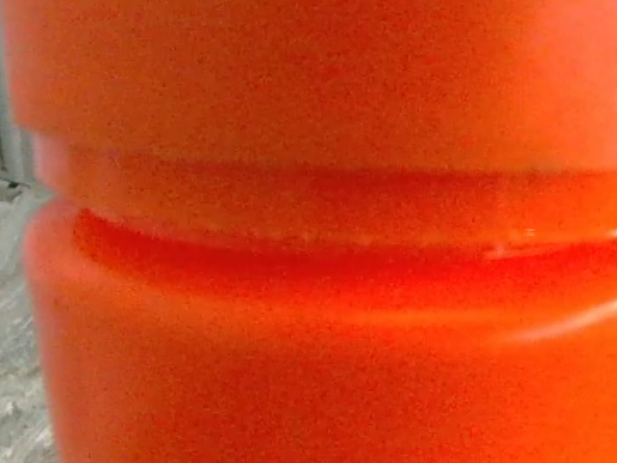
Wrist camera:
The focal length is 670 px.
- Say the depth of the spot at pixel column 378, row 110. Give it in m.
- Maybe 0.044 m.
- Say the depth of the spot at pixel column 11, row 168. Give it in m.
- Maybe 0.736 m.
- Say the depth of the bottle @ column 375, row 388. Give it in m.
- Maybe 0.045 m.
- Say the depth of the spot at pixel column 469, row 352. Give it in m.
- Maybe 0.045 m.
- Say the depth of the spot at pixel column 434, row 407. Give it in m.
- Maybe 0.045 m.
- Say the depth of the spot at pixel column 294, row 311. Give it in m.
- Maybe 0.045 m.
